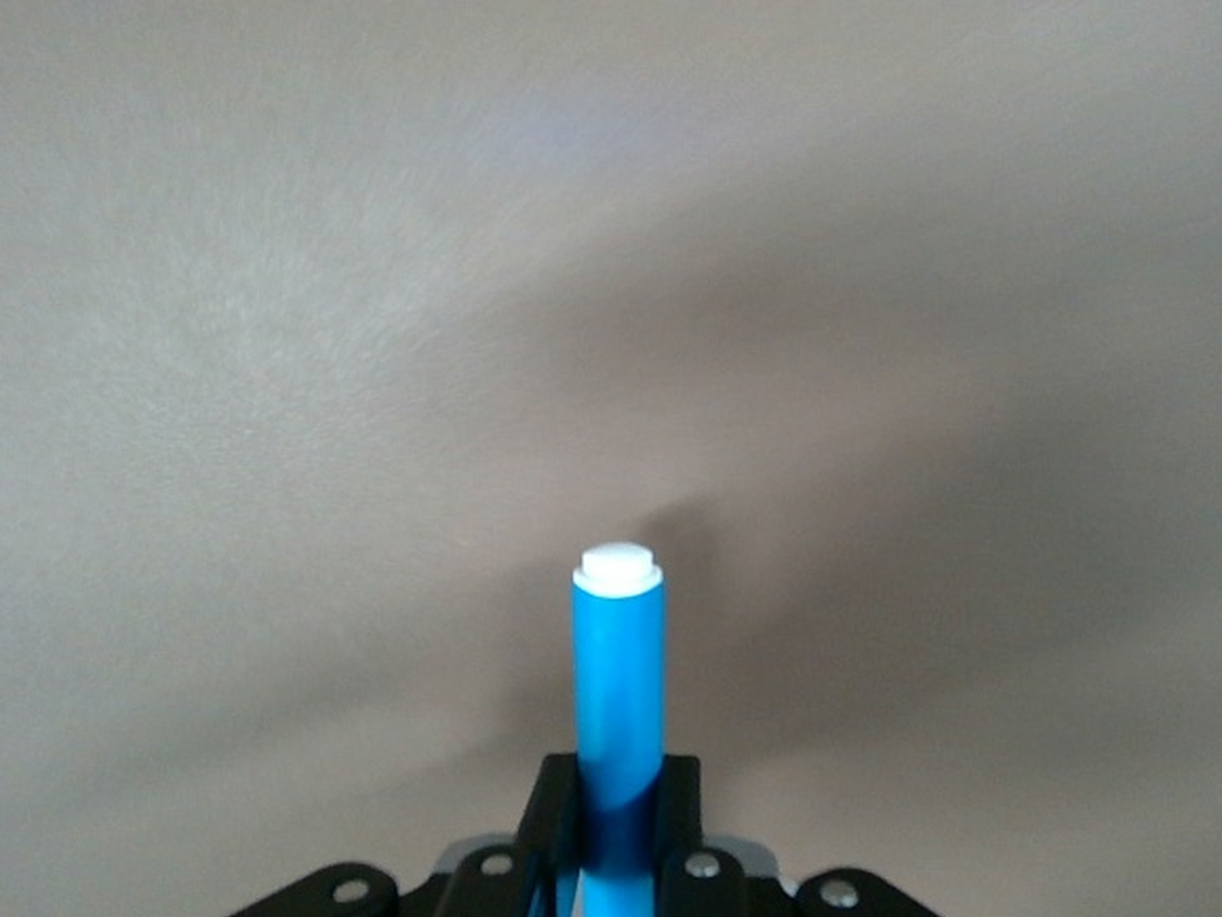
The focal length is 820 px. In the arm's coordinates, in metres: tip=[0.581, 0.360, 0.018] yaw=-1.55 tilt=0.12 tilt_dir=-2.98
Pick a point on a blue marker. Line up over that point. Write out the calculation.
Blue marker: at (618, 694)
Going straight down, the gripper lands at: (625, 806)
Gap right in the image ≈ 0.001 m
Gap up in the image ≈ 0.033 m
Image right, in the arm's axes = (cos(yaw), sin(yaw)) = (cos(-1.55), sin(-1.55)) = (0.021, -1.000)
Image up, in the arm's axes = (-sin(yaw), cos(yaw)) = (1.000, 0.021)
Move = gap right * image right + gap up * image up = 0.001 * (0.021, -1.000) + 0.033 * (1.000, 0.021) = (0.033, 0.000) m
Target = tip + move = (0.581, 0.360) + (0.033, 0.000) = (0.614, 0.360) m
Length of the move = sqrt(0.033^2 + 0.000^2) = 0.033 m
Lined up before the move (within 0.02 m)? 0.033 >= 0.02, so no
